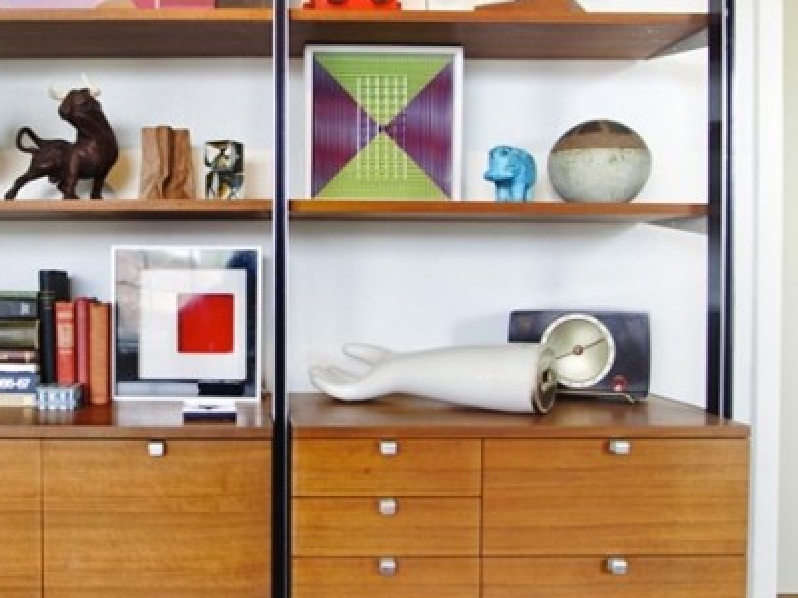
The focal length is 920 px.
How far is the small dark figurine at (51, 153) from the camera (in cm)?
194.8
